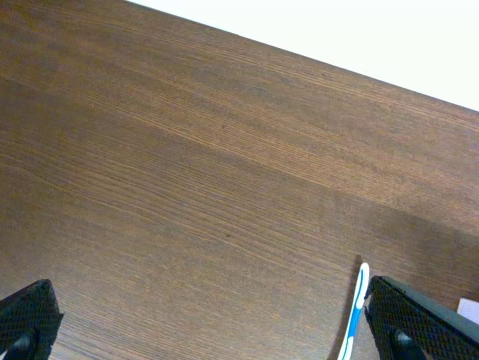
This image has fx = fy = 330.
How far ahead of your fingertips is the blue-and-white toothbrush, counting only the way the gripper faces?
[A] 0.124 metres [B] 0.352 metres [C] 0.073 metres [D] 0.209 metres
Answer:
[D]
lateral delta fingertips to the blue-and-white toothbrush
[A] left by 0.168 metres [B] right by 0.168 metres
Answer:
[B]
